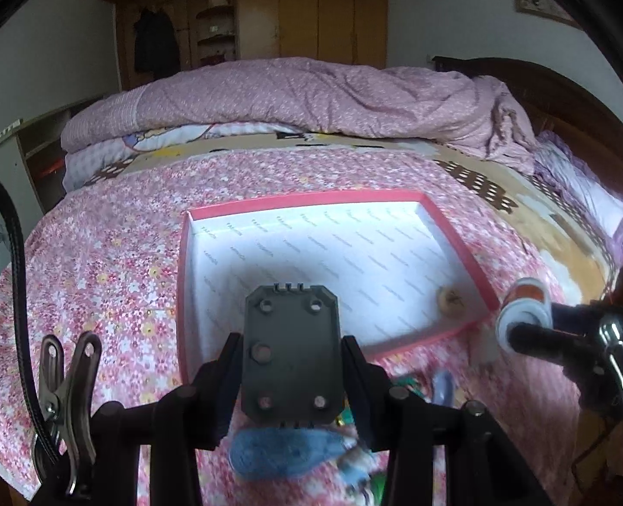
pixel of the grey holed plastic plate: 291,358
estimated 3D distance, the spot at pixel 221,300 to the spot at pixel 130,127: 0.66 metres.
